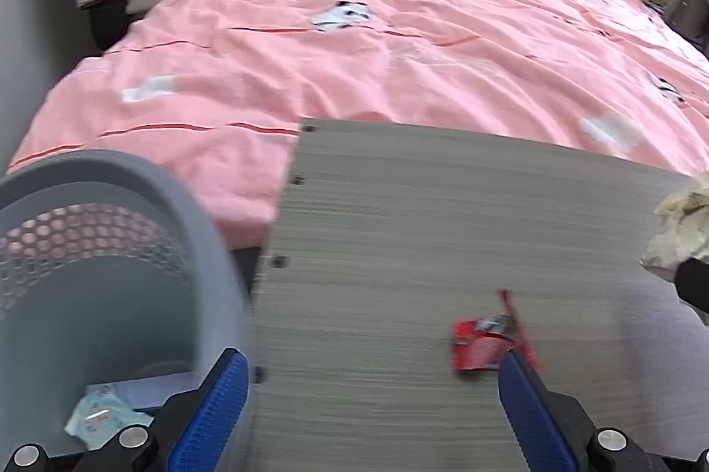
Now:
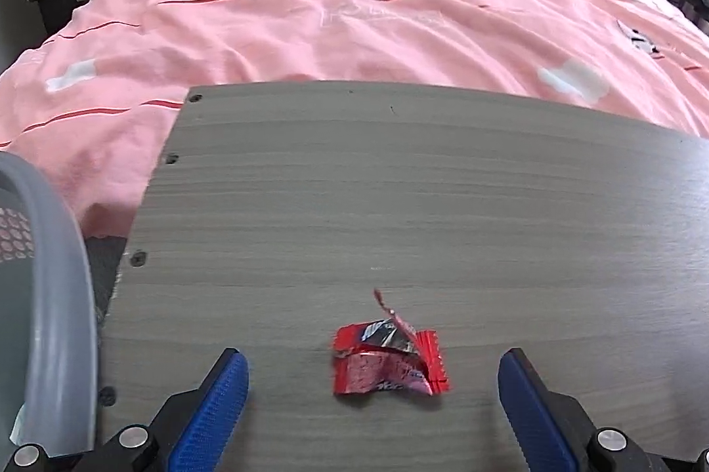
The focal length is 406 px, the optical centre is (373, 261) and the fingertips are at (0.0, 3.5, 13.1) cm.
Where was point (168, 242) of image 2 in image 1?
[300, 250]
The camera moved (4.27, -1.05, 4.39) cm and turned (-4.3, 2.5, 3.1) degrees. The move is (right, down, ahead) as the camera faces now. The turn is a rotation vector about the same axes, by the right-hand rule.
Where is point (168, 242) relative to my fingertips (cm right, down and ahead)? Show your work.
Same point in image 1: (300, 250)
Lens distortion: too large to triangulate
Estimated depth: about 15.4 cm
Right of the camera: about -8.6 cm
Down from the camera: about -0.8 cm
From the fingertips = (right, down, depth) - fingertips = (-8.6, -0.8, 15.4) - (0.0, 3.5, 13.1) = (-8.6, -4.3, 2.3) cm
Between the fingers? no
